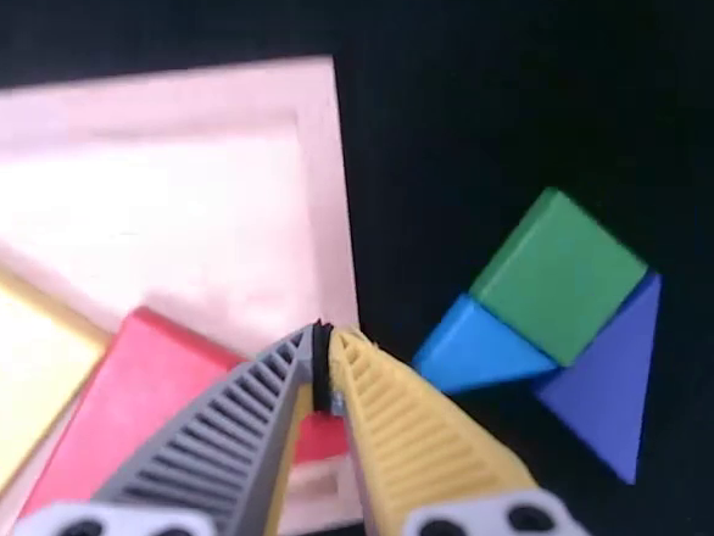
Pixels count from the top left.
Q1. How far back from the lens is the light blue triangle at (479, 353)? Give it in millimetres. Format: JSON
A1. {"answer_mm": 149}

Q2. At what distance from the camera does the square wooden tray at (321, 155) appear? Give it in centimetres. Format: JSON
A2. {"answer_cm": 13.1}

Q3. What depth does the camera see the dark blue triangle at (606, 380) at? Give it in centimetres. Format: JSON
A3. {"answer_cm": 15.9}

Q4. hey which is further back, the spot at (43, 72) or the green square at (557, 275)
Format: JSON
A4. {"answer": "green square at (557, 275)"}

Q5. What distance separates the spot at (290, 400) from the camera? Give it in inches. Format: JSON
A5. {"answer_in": 4.2}

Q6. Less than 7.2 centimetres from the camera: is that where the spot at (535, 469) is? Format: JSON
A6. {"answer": false}

